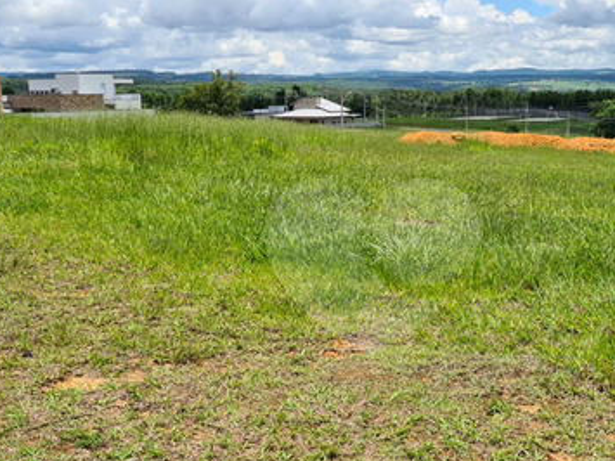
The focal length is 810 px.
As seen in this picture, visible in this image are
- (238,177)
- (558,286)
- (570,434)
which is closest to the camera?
(570,434)

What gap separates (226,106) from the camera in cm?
5714

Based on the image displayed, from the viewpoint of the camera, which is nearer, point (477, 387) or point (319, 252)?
point (477, 387)

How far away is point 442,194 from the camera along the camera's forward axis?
349 inches

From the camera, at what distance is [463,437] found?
10.5 feet

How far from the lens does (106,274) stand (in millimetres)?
5691

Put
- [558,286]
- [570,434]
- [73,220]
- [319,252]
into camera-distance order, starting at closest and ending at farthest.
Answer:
[570,434], [558,286], [319,252], [73,220]

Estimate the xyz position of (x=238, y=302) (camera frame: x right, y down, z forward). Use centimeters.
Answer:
(-42, 45, 501)

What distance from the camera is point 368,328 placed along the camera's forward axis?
4.56 meters

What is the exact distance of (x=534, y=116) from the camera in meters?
67.0

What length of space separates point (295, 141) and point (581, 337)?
37.0 feet

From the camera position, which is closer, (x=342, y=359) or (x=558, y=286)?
(x=342, y=359)

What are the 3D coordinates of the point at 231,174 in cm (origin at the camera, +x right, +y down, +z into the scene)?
(-86, -64, 938)

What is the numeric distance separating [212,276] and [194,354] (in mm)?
1445

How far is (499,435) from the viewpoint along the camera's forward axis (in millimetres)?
3202

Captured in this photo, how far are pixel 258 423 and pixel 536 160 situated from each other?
15.7 m

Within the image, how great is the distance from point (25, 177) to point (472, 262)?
589 centimetres

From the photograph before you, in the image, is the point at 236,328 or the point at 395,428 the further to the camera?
the point at 236,328

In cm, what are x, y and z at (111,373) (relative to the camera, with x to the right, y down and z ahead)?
(-95, 70, 399)

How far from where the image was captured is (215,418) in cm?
349

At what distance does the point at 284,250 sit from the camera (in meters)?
6.06

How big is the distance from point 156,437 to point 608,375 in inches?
81.5

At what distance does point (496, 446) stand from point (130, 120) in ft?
37.9
